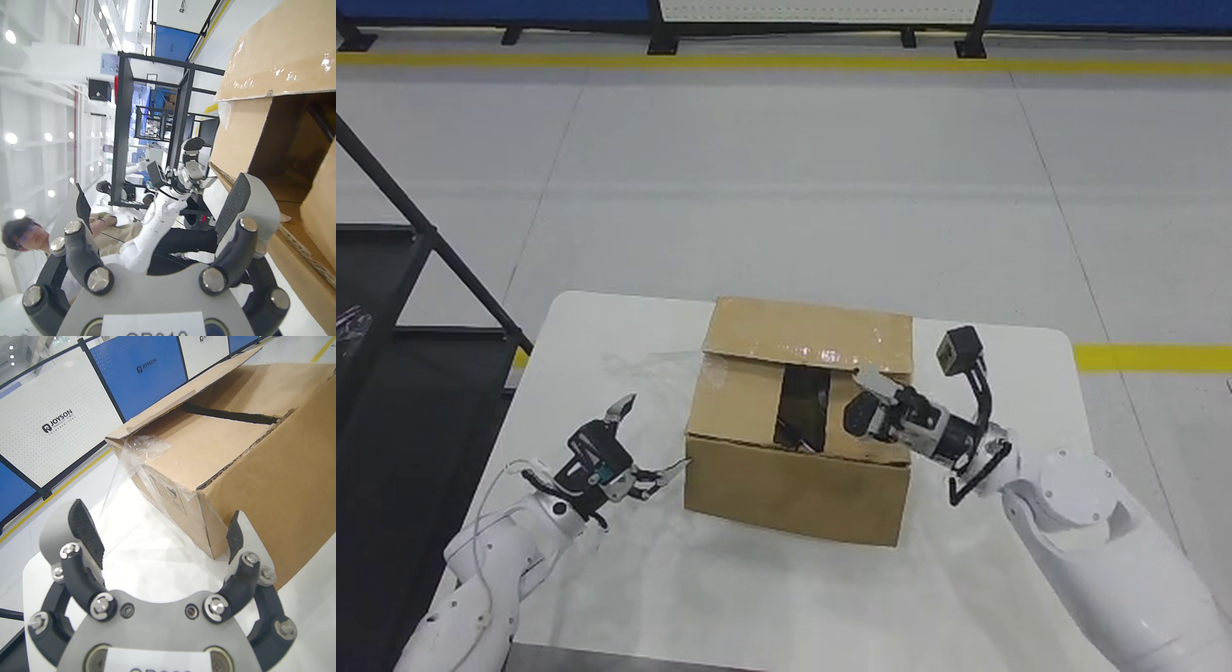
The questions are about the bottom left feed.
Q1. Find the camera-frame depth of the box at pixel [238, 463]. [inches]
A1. About 4.7 in from the camera.

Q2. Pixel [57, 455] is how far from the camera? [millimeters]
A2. Around 1829 mm.

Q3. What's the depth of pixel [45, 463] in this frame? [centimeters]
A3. It's about 177.2 cm away.

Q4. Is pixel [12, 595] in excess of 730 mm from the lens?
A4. yes

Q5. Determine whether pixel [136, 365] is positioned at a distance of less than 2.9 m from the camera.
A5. yes

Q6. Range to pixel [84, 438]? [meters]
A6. About 1.979 m from the camera.

